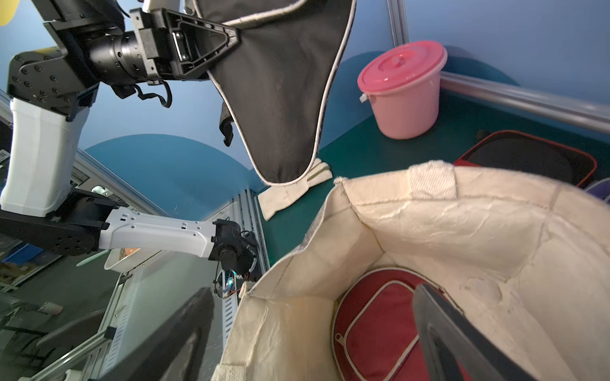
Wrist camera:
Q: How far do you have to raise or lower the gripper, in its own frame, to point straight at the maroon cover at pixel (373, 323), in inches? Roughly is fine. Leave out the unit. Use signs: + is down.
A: 11
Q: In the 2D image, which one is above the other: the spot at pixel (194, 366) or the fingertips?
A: The fingertips
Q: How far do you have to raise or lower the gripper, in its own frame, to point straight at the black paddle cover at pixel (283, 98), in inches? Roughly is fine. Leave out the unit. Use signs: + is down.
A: -2
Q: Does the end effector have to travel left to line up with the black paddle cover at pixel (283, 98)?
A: Yes
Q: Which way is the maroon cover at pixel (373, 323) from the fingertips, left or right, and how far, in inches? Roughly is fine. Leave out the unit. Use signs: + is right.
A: 5
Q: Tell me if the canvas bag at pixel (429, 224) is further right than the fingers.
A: Yes
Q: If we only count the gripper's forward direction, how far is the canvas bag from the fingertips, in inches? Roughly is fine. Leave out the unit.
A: 5
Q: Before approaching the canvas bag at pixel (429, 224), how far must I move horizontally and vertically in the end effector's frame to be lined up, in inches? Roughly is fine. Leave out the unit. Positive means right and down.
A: 5, 2
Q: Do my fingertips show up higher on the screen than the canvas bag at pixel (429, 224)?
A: No
